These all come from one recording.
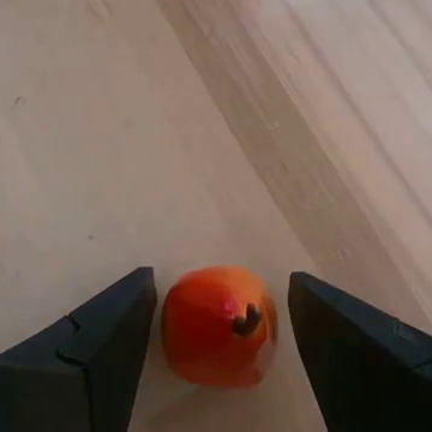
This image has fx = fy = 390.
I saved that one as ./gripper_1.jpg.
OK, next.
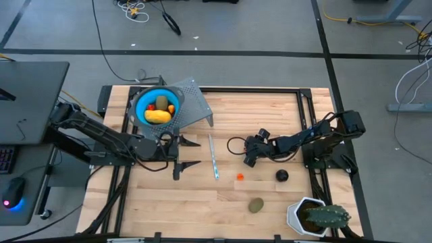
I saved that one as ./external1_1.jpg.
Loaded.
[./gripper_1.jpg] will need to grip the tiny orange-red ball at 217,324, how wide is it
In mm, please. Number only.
28
